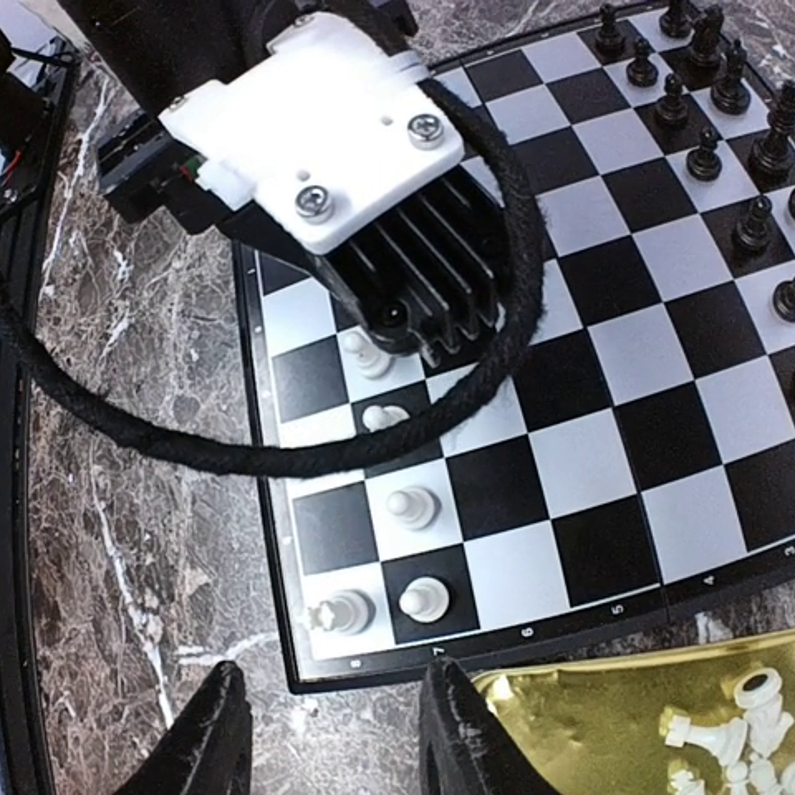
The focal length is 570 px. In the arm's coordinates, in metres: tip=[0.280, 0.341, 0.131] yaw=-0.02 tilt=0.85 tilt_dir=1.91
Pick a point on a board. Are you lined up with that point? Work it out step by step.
Board: at (640, 481)
Where the gripper would land if it went straight down: (446, 636)
Offset right in the picture ≈ 0.071 m
Offset up in the picture ≈ 0.047 m
Picture right, in the arm's axes = (cos(yaw), sin(yaw)) = (cos(-0.02), sin(-0.02)) = (1.000, -0.020)
Picture up, in the arm's axes = (-sin(yaw), cos(yaw)) = (0.020, 1.000)
Move = offset right · picture right + offset up · picture up = 0.071 · (1.000, -0.020) + 0.047 · (0.020, 1.000) = (0.072, 0.046) m
Goal = tip + move = (0.280, 0.341) + (0.072, 0.046) = (0.352, 0.387) m
Length of the move = √(0.072² + 0.046²) = 0.085 m
Lined up (within 0.02 m)? 0.085 ≥ 0.02, so no
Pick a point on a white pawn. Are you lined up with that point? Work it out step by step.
White pawn: at (426, 597)
Where the gripper would land if it went straight down: (446, 636)
Offset right in the picture ≈ -0.005 m
Offset up in the picture ≈ 0.015 m
Picture right, in the arm's axes = (cos(yaw), sin(yaw)) = (cos(-0.02), sin(-0.02)) = (1.000, -0.020)
Picture up, in the arm's axes = (-sin(yaw), cos(yaw)) = (0.020, 1.000)
Move = offset right · picture right + offset up · picture up = -0.005 · (1.000, -0.020) + 0.015 · (0.020, 1.000) = (-0.005, 0.015) m
Goal = tip + move = (0.280, 0.341) + (-0.005, 0.015) = (0.275, 0.356) m
Length of the move = √((-0.005)² + 0.015²) = 0.016 m
Lined up (within 0.02 m)? 0.016 < 0.02, so yes
